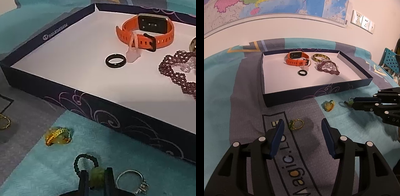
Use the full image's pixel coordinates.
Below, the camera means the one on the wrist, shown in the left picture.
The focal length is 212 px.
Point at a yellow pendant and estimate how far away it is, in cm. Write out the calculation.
Location: (56, 136)
Opposite edges: (44, 137), (72, 134)
Span in pixels = sqrt((72 - 44)^2 + (137 - 134)^2) = 28 px
Actual span ≈ 2.2 cm
Distance from the camera = focal length * actual span / span in pixels = 212 * 2.2 / 28 = 16.7 cm
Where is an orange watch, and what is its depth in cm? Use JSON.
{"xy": [145, 26], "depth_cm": 25.3}
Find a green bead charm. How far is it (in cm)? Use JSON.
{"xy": [96, 177], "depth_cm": 13.3}
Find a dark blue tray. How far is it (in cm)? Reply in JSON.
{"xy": [148, 127], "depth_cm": 13.1}
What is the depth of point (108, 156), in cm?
14.8
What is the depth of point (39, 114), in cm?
18.9
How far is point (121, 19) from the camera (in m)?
0.28
